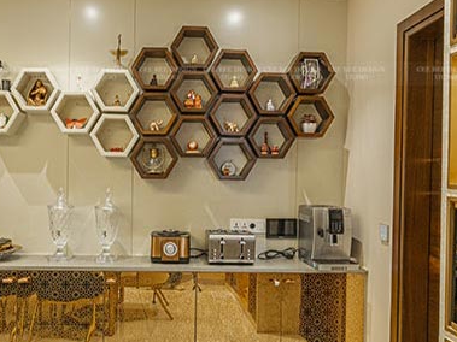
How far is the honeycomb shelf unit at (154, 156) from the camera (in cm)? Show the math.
Edge pixels: (129, 157), (178, 157)
Physical span ≈ 31.9 cm
Span in pixels = 178 − 129 = 49 px
Focal length ≈ 490 px
Distance from the camera = focal length × physical span ÷ span in pixels = 490 × 31.9 ÷ 49 = 319.0 cm
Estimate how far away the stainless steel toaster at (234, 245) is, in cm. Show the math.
Edge pixels: (206, 247), (256, 247)
Physical span ≈ 30.3 cm
Span in pixels = 256 − 206 = 50 px
Distance from the camera = focal length × physical span ÷ span in pixels = 490 × 30.3 ÷ 50 = 296.9 cm
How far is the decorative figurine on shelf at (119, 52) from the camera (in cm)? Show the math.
Edge pixels: (119, 33), (120, 67)
Physical span ≈ 22.0 cm
Span in pixels = √((120 − 119)² + (67 − 33)²) = 34 px
Distance from the camera = focal length × physical span ÷ span in pixels = 490 × 22.0 ÷ 34 = 317.1 cm
